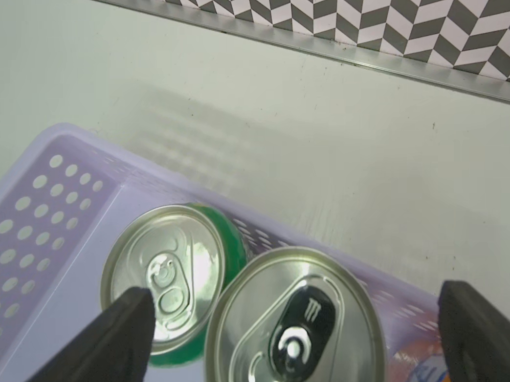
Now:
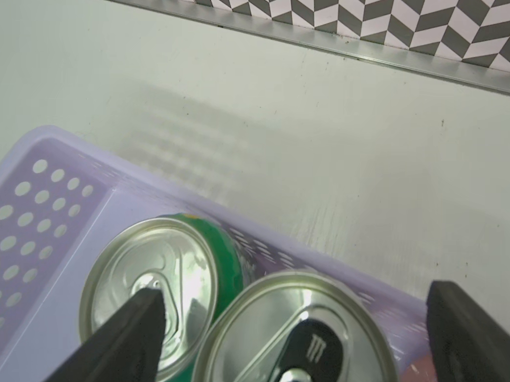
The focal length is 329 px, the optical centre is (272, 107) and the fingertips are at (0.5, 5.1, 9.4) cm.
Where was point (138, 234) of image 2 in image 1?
[154, 219]
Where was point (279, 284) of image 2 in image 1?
[281, 257]
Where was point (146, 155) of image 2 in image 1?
[153, 153]
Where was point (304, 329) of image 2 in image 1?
[302, 295]
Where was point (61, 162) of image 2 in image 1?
[75, 158]
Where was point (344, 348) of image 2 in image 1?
[337, 310]
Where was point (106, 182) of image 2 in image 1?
[115, 178]
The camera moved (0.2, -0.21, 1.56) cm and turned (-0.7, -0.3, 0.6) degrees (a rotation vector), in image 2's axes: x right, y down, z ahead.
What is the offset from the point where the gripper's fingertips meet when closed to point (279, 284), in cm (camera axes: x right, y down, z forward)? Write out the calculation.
In image 1: (281, 257)
Lens distortion: small
With the camera's turn undone = (281, 257) rotated by (0.7, 0.3, -0.6) degrees = (284, 252)
Disparity in y = 252 - 284 = -32 px
Pixels from centre = 252 - 107 = 145 px
Depth = (focal length × move down - pixels from centre × move ahead) / disparity = (329 × (-0.21) - 145 × 1.56) / (-32) = (-69.09 - 226.2) / (-32) = -295.29 / (-32) = 9.2 cm
Right of the camera ≈ 0.2 cm
Down from the camera ≈ 4.6 cm
From the fingertips = (right, down, depth) - fingertips = (0.2, 4.6, 9.2) - (0.5, 5.1, 9.4) = (-0.3, -0.5, -0.2) cm
If I closed now, would that point be between the fingertips? yes
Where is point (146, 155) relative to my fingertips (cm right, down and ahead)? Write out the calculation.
In image 1: (153, 153)
Lens distortion: small, but non-square pixels can throw off triangulation
Depth ≈ 28.6 cm
Right of the camera ≈ -11.0 cm
Down from the camera ≈ 3.9 cm
From the fingertips = (right, down, depth) - fingertips = (-11.0, 3.9, 28.6) - (0.5, 5.1, 9.4) = (-11.5, -1.2, 19.2) cm
If I closed now, would that point be between the fingertips? no
